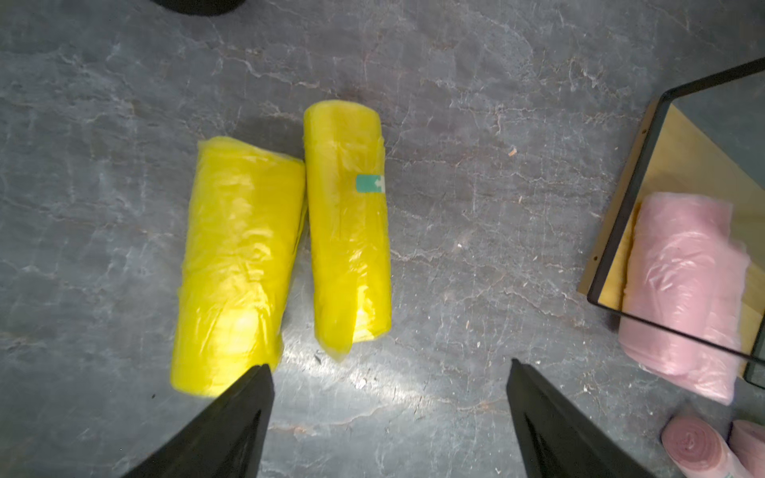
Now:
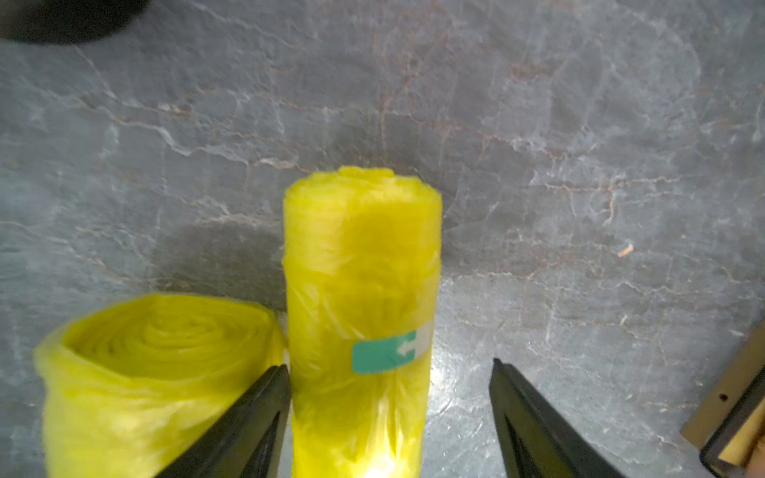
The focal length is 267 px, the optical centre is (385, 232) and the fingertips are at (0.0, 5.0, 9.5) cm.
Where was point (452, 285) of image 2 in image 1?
[410, 166]
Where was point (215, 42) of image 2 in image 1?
[278, 20]
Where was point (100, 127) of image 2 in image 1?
[213, 58]
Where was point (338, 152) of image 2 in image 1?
[341, 81]
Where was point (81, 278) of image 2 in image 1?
[190, 145]
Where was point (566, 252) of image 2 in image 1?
[477, 150]
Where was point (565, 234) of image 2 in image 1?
[474, 138]
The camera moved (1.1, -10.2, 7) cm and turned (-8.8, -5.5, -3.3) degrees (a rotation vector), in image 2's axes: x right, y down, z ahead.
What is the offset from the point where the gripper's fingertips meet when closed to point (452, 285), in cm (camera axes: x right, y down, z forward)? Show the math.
In image 1: (410, 166)
Lens distortion: small, but non-square pixels can throw off triangulation
Depth ≈ 12.8 cm
Right of the camera = (x - centre x) × depth / focal length = (452 - 385) × 12.8 / 267 = 3.2 cm
Down from the camera = (y - centre y) × depth / focal length = (285 - 232) × 12.8 / 267 = 2.5 cm
From the fingertips = (right, down, depth) - fingertips = (3.2, 2.5, 12.8) - (0.0, 5.0, 9.5) = (3.2, -2.5, 3.3) cm
Between the fingers? no
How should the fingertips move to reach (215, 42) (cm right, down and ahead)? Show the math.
In image 1: (278, 20)
Lens distortion: small, but non-square pixels can throw off triangulation
Depth ≈ 9.2 cm
Right of the camera ≈ -5.9 cm
Down from the camera ≈ -6.1 cm
From the fingertips = (right, down, depth) - fingertips = (-5.9, -6.1, 9.2) - (0.0, 5.0, 9.5) = (-5.9, -11.1, -0.3) cm
Between the fingers? no
